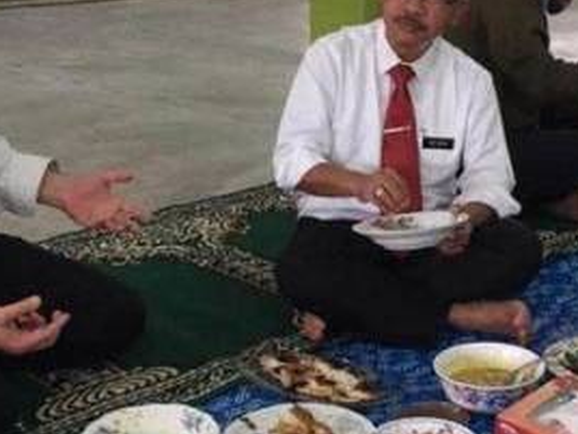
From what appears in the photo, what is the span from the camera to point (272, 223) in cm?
317

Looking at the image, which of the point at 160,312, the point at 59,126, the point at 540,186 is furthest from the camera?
the point at 59,126

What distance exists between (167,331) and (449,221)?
69 centimetres

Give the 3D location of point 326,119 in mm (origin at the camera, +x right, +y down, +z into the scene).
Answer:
(83, -212, 2357)

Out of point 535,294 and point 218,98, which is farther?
point 218,98

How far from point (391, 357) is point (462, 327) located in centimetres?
17

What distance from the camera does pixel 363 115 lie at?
2357mm

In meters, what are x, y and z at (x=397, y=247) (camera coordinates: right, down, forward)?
(0.22, 0.06, 2.22)

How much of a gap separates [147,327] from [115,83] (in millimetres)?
2955

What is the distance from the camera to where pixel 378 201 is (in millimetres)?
2184

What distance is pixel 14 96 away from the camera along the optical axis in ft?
16.3

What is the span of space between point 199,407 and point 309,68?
2.47ft

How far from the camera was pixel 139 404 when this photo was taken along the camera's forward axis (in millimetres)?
2082

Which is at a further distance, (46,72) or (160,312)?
(46,72)

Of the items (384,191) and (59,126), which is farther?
(59,126)

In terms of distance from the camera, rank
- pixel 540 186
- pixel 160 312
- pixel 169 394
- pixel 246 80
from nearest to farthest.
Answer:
pixel 169 394, pixel 160 312, pixel 540 186, pixel 246 80

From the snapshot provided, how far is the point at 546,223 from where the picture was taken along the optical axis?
3.10 meters

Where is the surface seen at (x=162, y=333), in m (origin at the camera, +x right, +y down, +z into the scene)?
(-0.28, 0.26, 2.44)

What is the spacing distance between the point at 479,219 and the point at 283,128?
0.47m

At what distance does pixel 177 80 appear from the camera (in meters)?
5.28

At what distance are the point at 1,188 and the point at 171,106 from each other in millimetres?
2552

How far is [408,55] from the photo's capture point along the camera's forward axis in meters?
2.32

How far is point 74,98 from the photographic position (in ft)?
16.1
